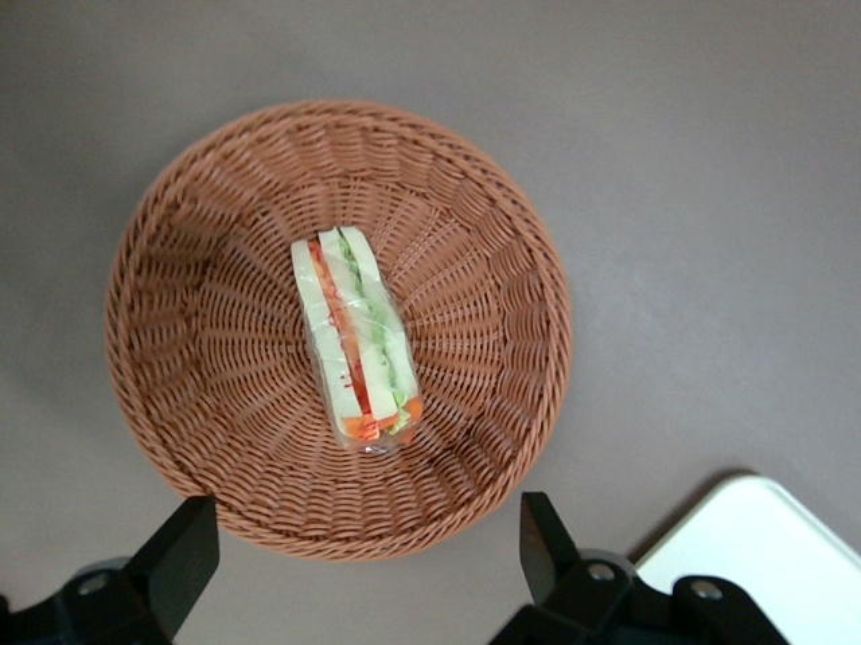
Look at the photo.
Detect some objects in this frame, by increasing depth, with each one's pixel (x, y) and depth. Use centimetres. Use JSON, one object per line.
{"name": "wrapped sandwich", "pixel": [358, 341], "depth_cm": 27.4}
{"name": "brown wicker basket", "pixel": [209, 360], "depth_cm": 36.8}
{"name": "white rectangular board", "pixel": [751, 532], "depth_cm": 39.9}

